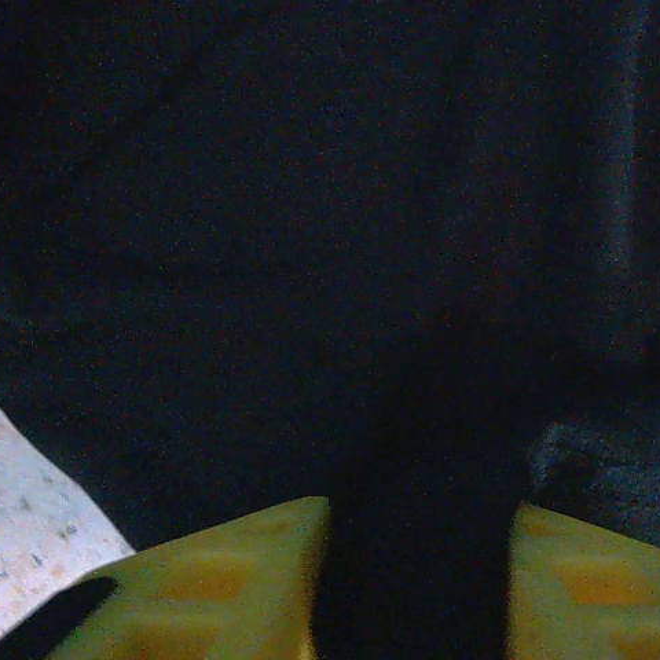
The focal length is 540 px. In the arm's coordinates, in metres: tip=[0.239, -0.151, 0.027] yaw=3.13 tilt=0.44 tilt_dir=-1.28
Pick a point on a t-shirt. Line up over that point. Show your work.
T-shirt: at (414, 414)
Where the gripper would land: (411, 515)
Offset right in the picture ≈ 0.000 m
Offset up in the picture ≈ 0.016 m
Picture right, in the arm's axes = (cos(yaw), sin(yaw)) = (cos(3.13), sin(3.13)) = (-1.000, 0.012)
Picture up, in the arm's axes = (-sin(yaw), cos(yaw)) = (-0.012, -1.000)
Move = offset right × picture right + offset up × picture up = 0.000 × (-1.000, 0.012) + 0.016 × (-0.012, -1.000) = (0.000, -0.016) m
New position = tip + move = (0.239, -0.151) + (0.000, -0.016) = (0.239, -0.167) m
Distance to move = √(0.000² + (-0.016)²) = 0.016 m
Lined up already (within 0.02 m)? 0.016 < 0.02, so yes
